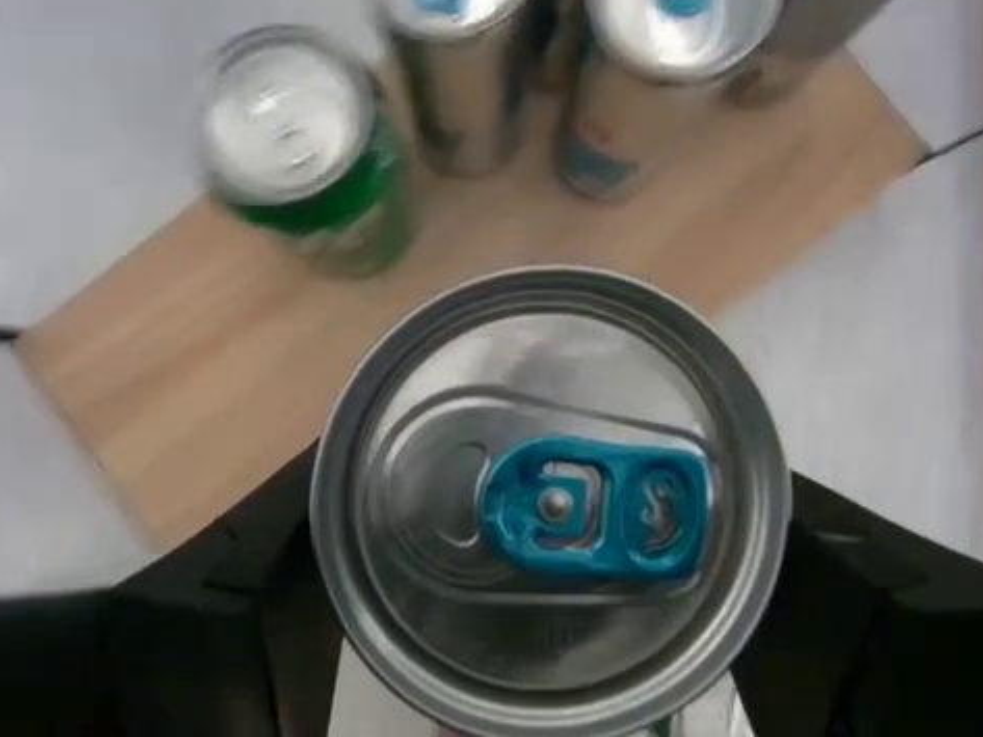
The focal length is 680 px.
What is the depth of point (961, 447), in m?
0.358
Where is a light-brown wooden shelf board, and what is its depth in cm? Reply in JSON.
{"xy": [194, 360], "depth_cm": 32.5}
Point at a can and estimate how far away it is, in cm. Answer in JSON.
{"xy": [553, 484], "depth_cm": 8.4}
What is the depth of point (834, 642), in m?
0.075
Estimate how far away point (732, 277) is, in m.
0.321
